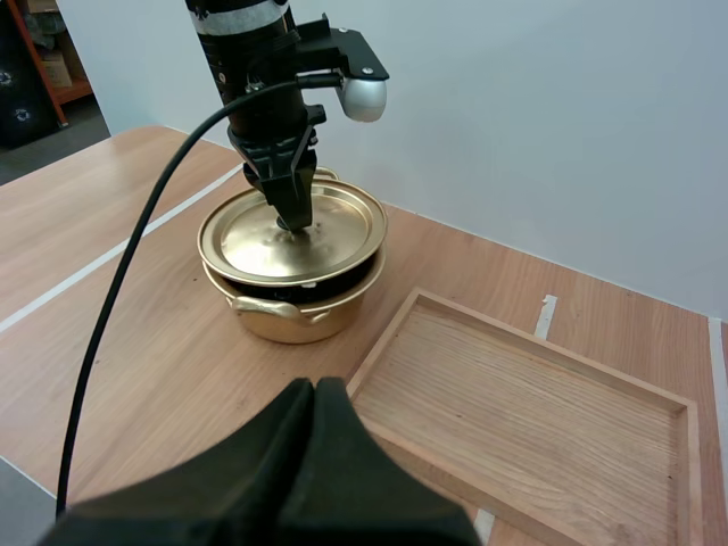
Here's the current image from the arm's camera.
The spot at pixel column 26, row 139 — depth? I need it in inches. 81.9 in.
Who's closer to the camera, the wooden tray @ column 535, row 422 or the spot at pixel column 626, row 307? The wooden tray @ column 535, row 422.
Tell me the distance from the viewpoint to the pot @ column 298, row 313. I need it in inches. 13.5 in.
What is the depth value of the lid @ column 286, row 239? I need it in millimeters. 389 mm.
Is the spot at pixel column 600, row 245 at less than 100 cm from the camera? Yes.
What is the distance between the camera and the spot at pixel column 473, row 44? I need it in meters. 0.418 m.
